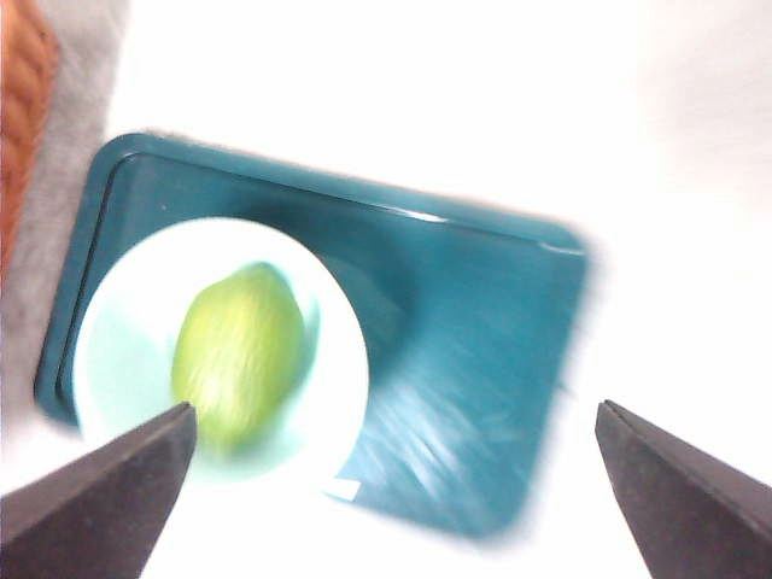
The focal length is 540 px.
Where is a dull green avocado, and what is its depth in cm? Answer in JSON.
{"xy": [239, 343], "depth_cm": 21.9}
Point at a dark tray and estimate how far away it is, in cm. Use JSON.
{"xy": [462, 290], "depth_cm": 26.5}
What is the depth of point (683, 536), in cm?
9.1
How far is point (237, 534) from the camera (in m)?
0.279
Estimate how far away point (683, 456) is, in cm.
9.3
